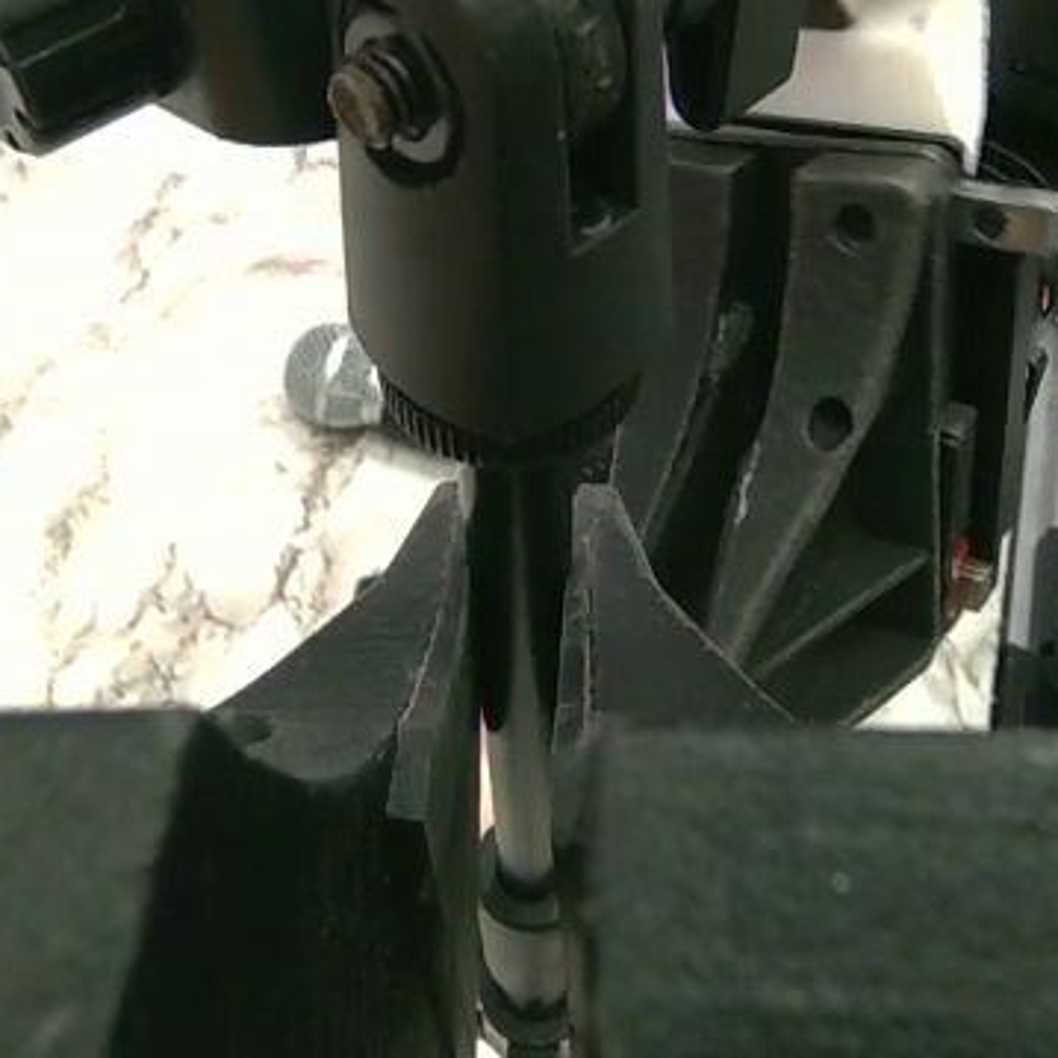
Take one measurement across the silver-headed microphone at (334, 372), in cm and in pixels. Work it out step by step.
Real size ≈ 4.8 cm
Endpoints: (334, 325), (334, 428)
Size in the image = 428 - 325 = 103 px
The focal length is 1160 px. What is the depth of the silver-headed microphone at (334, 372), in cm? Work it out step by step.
Distance = focal length * real size / size in the image = 1160 * 4.8 / 103 = 54.1 cm
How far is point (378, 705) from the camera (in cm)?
8.0
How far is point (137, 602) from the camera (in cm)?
46.4
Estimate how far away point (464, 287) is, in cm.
7.9
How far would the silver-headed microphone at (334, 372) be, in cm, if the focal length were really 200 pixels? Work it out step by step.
Distance = focal length * real size / size in the image = 200 * 4.8 / 103 = 9.3 cm
